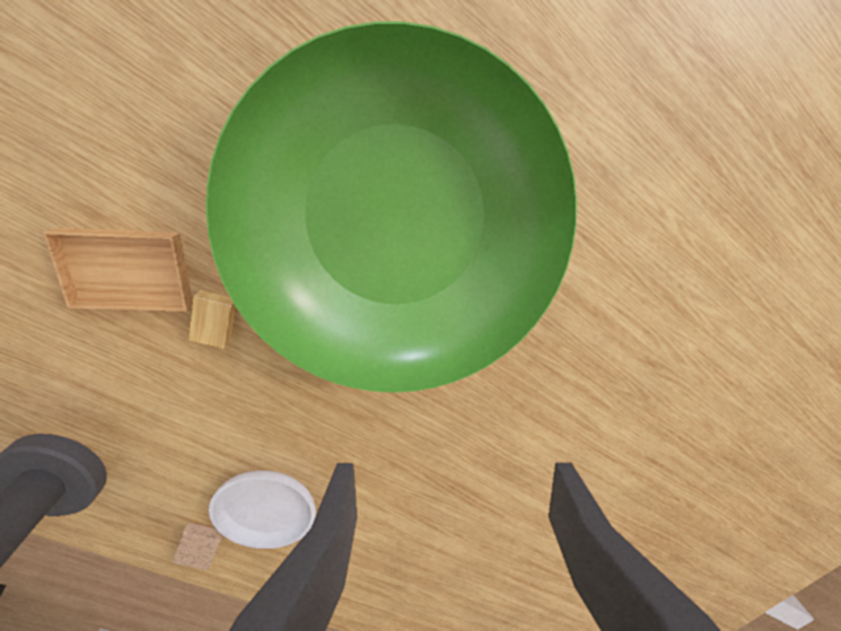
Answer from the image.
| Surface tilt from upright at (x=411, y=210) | 90° |
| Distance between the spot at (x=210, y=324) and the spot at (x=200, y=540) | 26.8 centimetres |
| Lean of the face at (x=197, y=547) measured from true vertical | 90° |
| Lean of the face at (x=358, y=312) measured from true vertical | 63° |
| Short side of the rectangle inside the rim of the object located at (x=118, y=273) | 5.7 centimetres |
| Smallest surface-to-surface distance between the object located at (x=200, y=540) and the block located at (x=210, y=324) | 23.7 centimetres |
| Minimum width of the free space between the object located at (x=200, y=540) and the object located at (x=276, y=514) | 1.4 centimetres |
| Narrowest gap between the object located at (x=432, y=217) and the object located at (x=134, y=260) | 6.1 centimetres |
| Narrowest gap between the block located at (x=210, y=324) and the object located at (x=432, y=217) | 4.5 centimetres |
